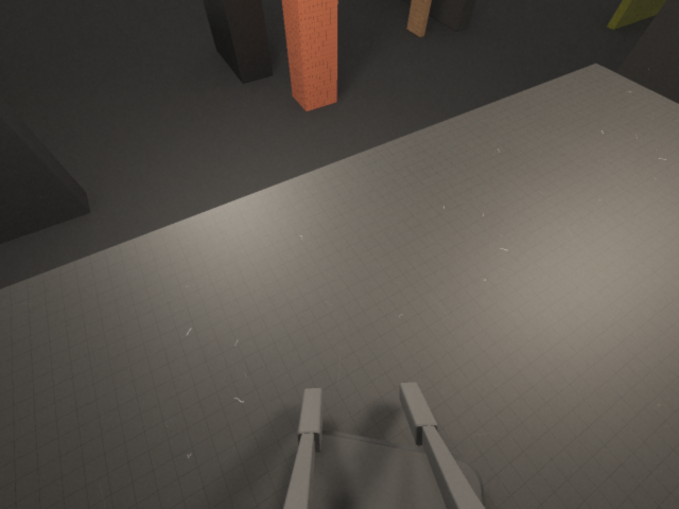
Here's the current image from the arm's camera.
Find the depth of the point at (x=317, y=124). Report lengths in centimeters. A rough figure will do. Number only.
148
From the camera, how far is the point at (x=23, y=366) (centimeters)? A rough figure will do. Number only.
17
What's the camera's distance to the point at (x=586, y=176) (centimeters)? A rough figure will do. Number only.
25
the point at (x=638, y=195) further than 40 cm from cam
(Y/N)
N.
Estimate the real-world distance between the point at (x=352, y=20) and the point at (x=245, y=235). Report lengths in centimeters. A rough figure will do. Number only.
244
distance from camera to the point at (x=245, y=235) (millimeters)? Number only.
214
